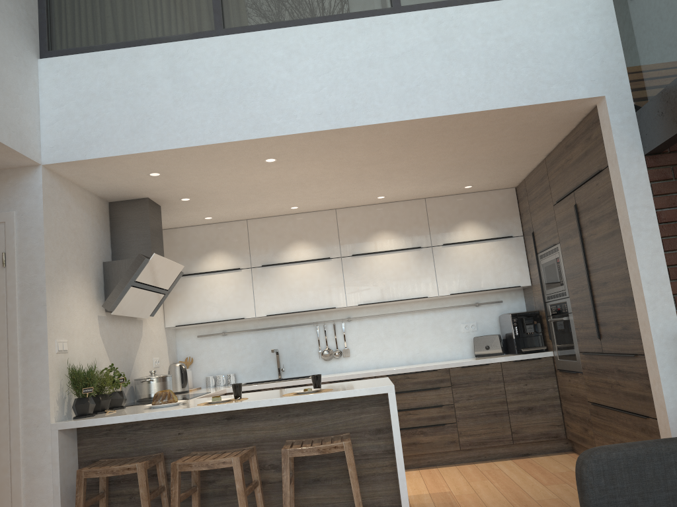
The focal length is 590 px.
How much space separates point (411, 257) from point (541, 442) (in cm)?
196

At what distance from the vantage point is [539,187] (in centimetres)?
491

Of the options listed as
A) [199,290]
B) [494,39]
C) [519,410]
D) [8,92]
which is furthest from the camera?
[199,290]

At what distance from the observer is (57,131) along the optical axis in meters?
3.63

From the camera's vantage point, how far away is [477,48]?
11.8 ft

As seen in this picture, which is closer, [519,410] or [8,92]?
[8,92]

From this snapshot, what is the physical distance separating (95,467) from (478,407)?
312 cm

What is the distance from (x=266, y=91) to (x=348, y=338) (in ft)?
9.39

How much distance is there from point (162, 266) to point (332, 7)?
7.44 feet

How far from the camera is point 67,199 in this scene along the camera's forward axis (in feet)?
12.8

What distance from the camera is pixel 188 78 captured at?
3649 millimetres

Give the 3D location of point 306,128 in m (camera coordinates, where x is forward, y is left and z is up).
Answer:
(3.57, 0.20, 0.76)

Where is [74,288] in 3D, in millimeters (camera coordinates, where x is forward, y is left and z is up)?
(3834, 1727, -231)

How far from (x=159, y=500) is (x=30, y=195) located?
6.57ft

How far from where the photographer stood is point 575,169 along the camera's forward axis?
4.10 metres

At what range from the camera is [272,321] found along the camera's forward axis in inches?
228

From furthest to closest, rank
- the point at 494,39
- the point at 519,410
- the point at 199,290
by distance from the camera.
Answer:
the point at 199,290, the point at 519,410, the point at 494,39

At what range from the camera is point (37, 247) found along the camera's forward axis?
11.6ft

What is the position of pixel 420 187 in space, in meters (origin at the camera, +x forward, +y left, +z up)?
(5.19, -0.72, 0.58)

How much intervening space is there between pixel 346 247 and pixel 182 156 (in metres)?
2.18

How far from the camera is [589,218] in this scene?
3962 millimetres

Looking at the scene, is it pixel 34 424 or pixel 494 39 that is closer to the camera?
pixel 34 424

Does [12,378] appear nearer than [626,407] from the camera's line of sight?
Yes
